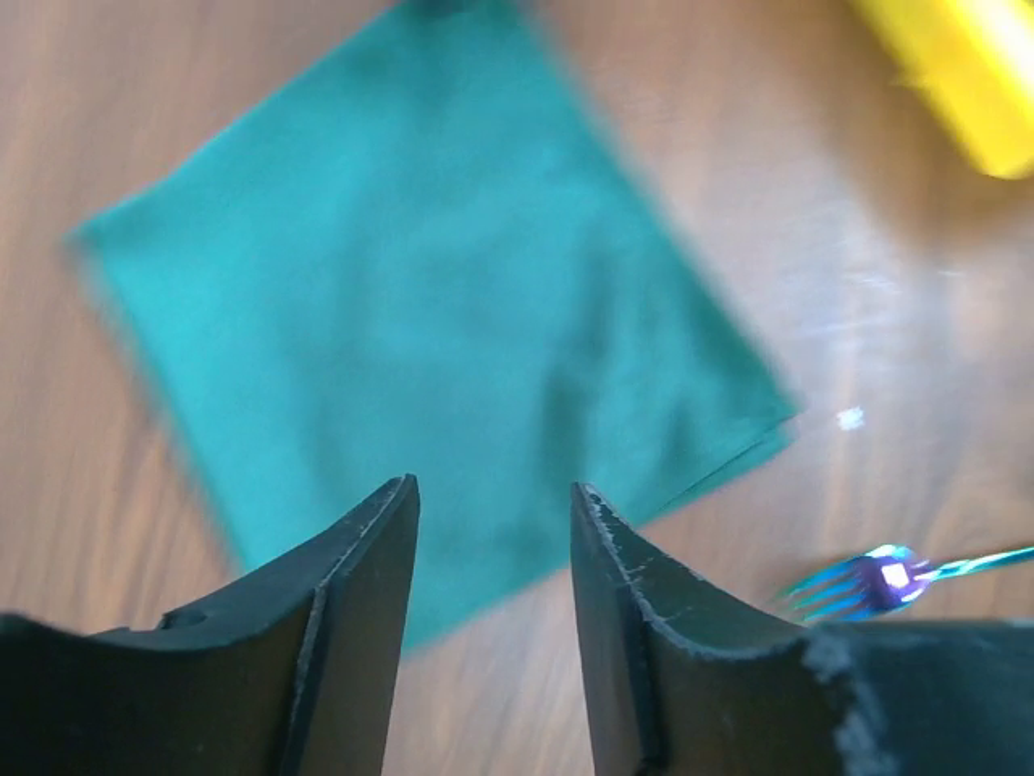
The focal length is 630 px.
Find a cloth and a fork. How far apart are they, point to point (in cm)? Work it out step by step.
Cloth: at (411, 270), depth ≈ 27.8 cm
Fork: at (874, 582), depth ≈ 23.5 cm
Offset across the image ≈ 22.1 cm
Depth offset = 27.8 − 23.5 = 4.3 cm
Total distance = √(offset across the image² + depth offset²) = √(22.1² + 4.3²) = 22.5 cm
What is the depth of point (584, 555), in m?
0.116
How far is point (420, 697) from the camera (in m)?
0.268
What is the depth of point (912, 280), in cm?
24.2
